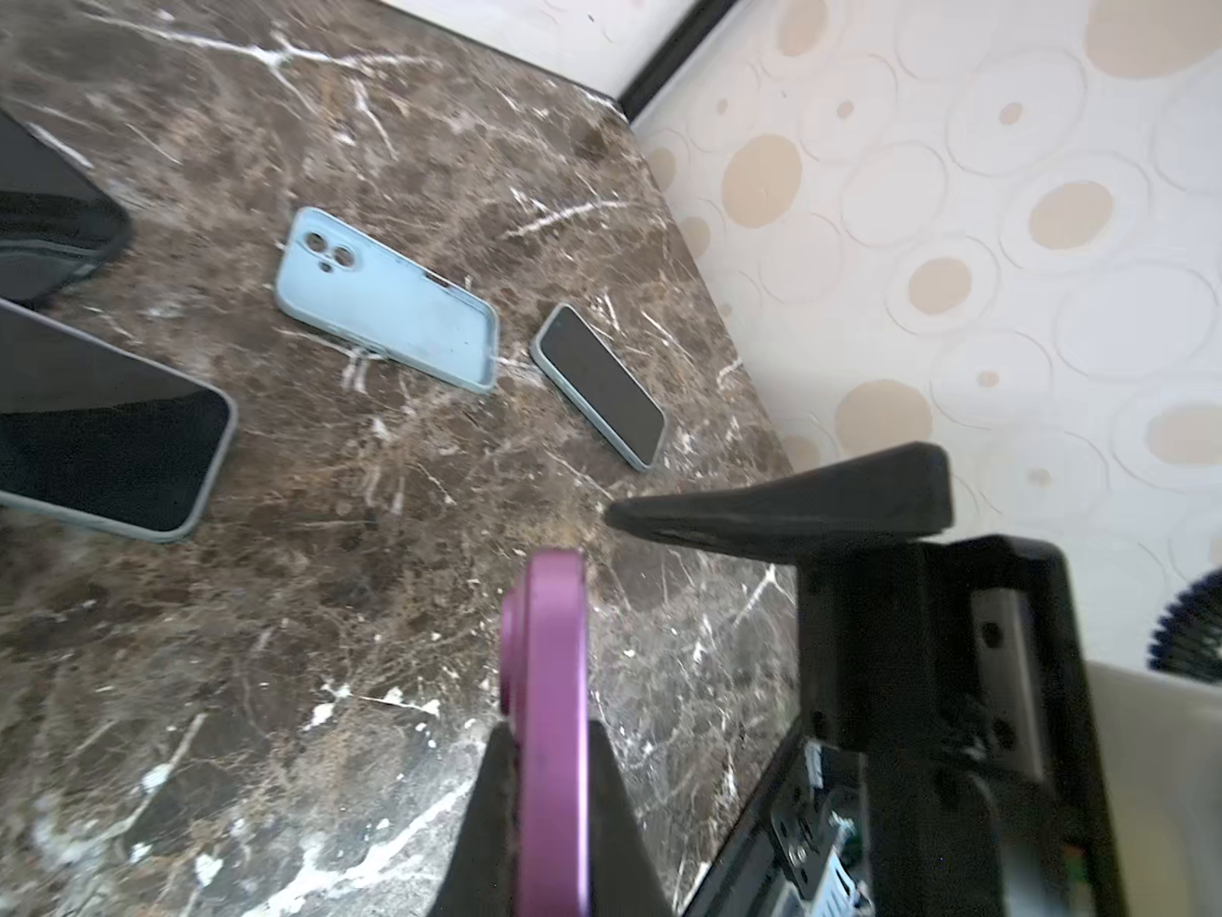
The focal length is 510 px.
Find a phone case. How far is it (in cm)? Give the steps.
Location: (349, 288)
Edge pixels: (285, 254), (497, 344)
Apparent size = sqrt((497 - 285)^2 + (344 - 254)^2) = 230 px
Actual size ≈ 15.1 cm
Depth = focal length * actual size / apparent size = 510 * 15.1 / 230 = 33.5 cm
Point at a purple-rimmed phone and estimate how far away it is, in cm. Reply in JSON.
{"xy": [543, 613], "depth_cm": 6.5}
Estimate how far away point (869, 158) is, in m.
0.60
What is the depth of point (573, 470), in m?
0.41
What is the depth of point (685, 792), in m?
0.37
